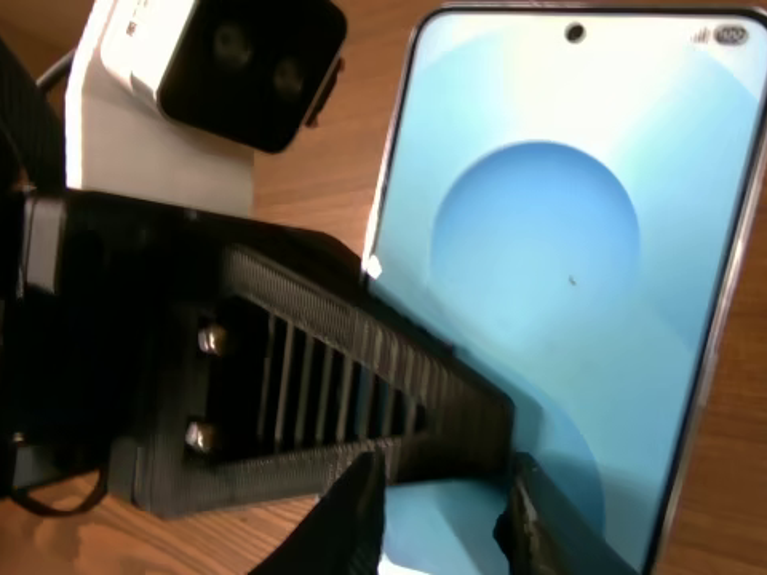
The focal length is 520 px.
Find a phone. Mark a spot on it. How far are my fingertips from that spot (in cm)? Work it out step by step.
Where the fingertips would meet: pixel (446, 476), depth ~ 9.5 cm
Phone: pixel (585, 120), depth ~ 9.6 cm
Forward = object depth - fingertip depth = 9.6 - 9.5 = 0.1 cm
Right of the fingertips ~ 2.6 cm
Down from the fingertips ~ -6.6 cm
Distance = sqrt(forward**2 + right**2 + down**2) = sqrt(0.1**2 + 2.6**2 + (-6.6)**2) = 7.1 cm
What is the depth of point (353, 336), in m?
0.099
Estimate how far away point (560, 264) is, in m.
0.098
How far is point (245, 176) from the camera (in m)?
0.136
